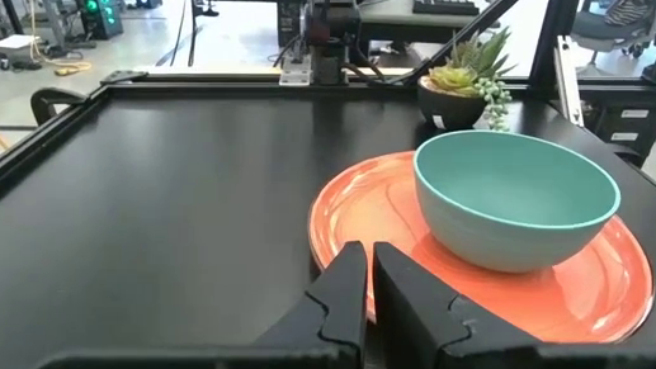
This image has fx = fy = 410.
The plate at [355, 207] and the spot at [19, 119]: which is further from the camera? the spot at [19, 119]
Is the spot at [32, 241] at a shallower depth than the spot at [395, 15]? yes
does the spot at [39, 95] sit further than 0.83 m away from the lens no
